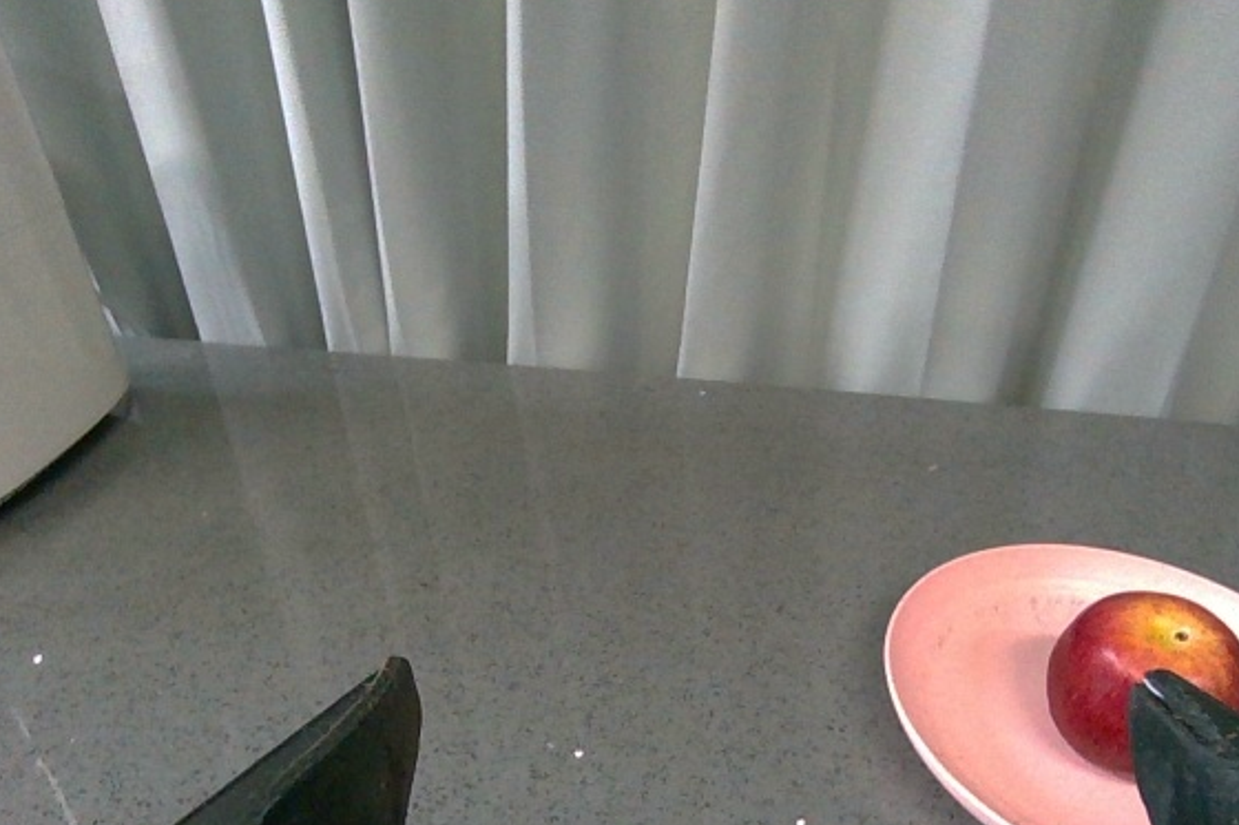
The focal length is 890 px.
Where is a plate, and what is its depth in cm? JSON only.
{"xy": [974, 631], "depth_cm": 47.2}
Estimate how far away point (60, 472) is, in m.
0.632
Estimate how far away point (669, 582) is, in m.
0.515
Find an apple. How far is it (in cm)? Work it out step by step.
Position in the image: (1136, 631)
Edge pixels: (1052, 717), (1228, 630)
Apparent size = sqrt((1228 - 1052)**2 + (717 - 630)**2) = 196 px
Physical size ~ 8.0 cm
Depth = focal length * physical size / apparent size = 890 * 8.0 / 196 = 36.3 cm
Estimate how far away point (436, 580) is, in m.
0.518
